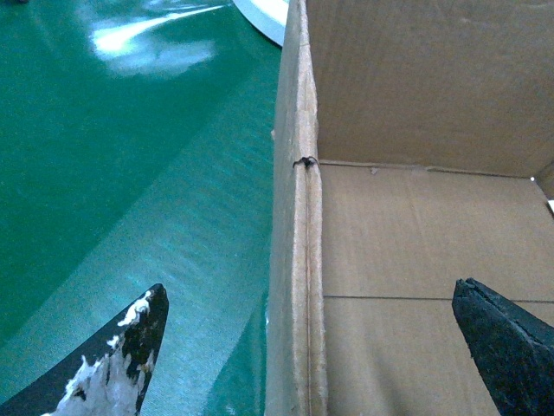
Could you work out the distance between the wall at (x=299, y=261) and point (x=223, y=243) in m? Roughly is fine. 0.22 m
Find the depth of point (x=471, y=115). In m, please. Roughly is fine. 0.32 m
Not the pixel distance, the real one: how far is point (x=471, y=115) from point (x=245, y=37) in m? Roughly is fine. 0.32 m
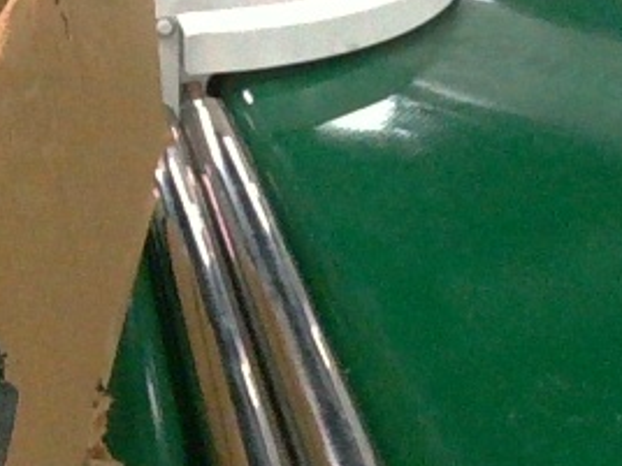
Could you work out the distance between point (x=518, y=383) and point (x=395, y=242) in m? Roughly is fine. 0.12 m
Find the depth of point (x=518, y=383). In m, please. Roughly is fine. 0.43 m
Not the pixel distance, the real one: how far is point (x=3, y=119) from point (x=63, y=256) in m? Roughly is fine. 0.08 m
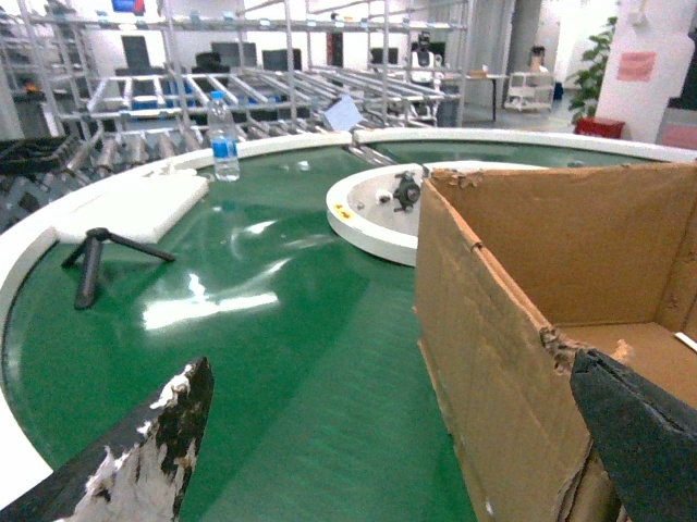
Could you work out the distance between the green conveyor belt at (x=272, y=358) and point (x=260, y=227) in m? Roughly is fine. 0.41 m
Find the depth of the green conveyor belt at (x=272, y=358). In m, please. Roughly is fine. 0.51 m
Not the pixel distance, the real one: how far is point (x=286, y=396) from point (x=50, y=328) in m? Roughly is fine. 0.34 m
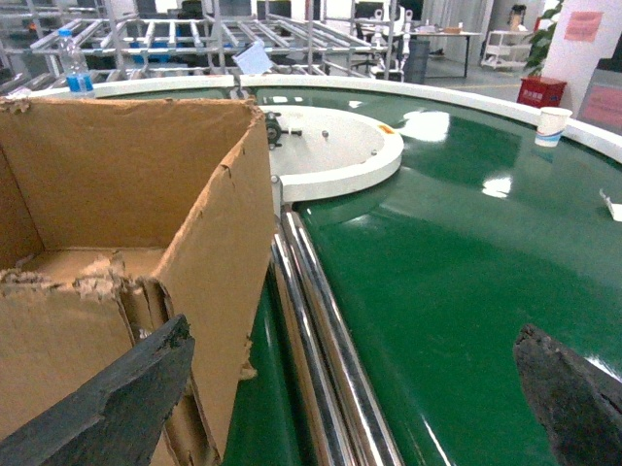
Could you work out the distance between the metal side rail at (x=316, y=349) and point (x=24, y=227) in m? Roughly is fine. 0.40 m
Find the depth of the metal side rail at (x=316, y=349). In m, please. Roughly is fine. 0.40 m
Not the pixel distance, the real one: how far is point (x=395, y=343) from point (x=201, y=425) in m? Roughly is fine. 0.24 m
